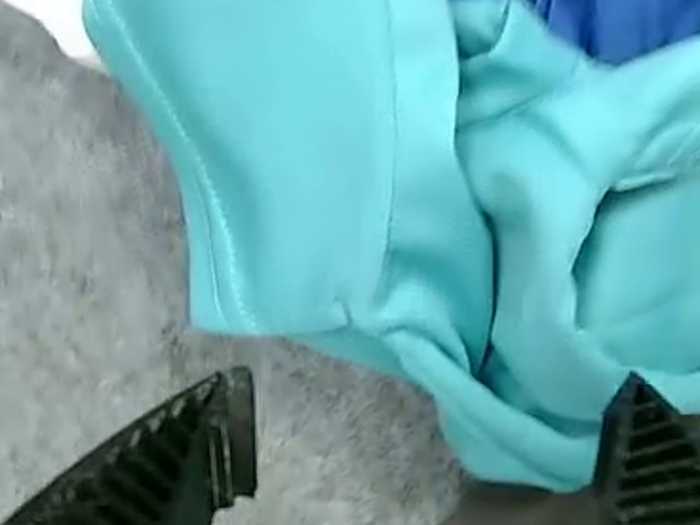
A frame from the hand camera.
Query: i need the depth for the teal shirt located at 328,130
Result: About 18.1 cm
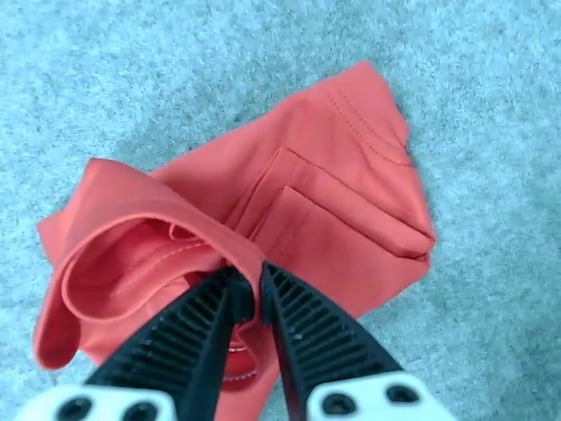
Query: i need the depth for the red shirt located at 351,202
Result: About 21.0 cm
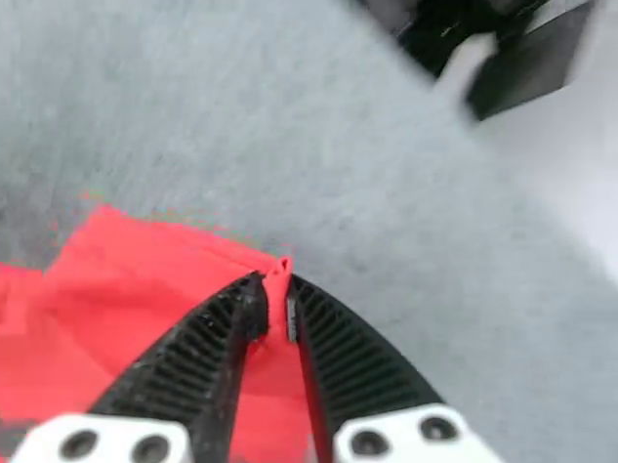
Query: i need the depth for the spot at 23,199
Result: About 26.8 cm
